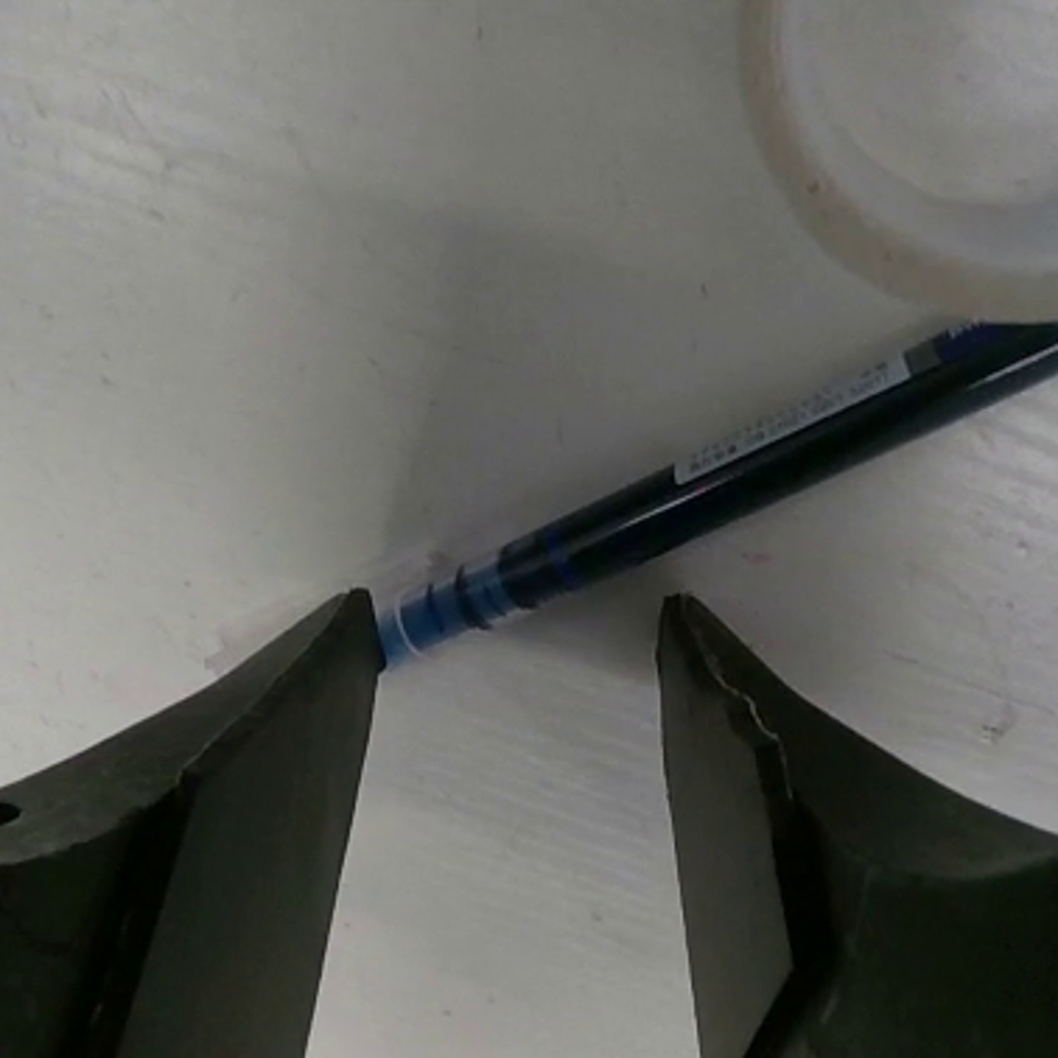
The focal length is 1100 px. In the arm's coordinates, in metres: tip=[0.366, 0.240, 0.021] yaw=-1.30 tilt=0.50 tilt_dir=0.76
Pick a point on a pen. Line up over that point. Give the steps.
Pen: pixel (964, 370)
Where the gripper would land: (521, 614)
Gap right in the picture ≈ 0.052 m
Gap up in the picture ≈ 0.041 m
Picture right, in the arm's axes = (cos(yaw), sin(yaw)) = (cos(-1.30), sin(-1.30)) = (0.267, -0.964)
Picture up, in the arm's axes = (-sin(yaw), cos(yaw)) = (0.964, 0.267)
Move = gap right × picture right + gap up × picture up = 0.052 × (0.267, -0.964) + 0.041 × (0.964, 0.267) = (0.053, -0.039) m
Target = tip + move = (0.366, 0.240) + (0.053, -0.039) = (0.419, 0.201) m
Distance to move = √(0.053² + (-0.039)²) = 0.066 m
Lined up before the move (within 0.02 m)? 0.066 ≥ 0.02, so no
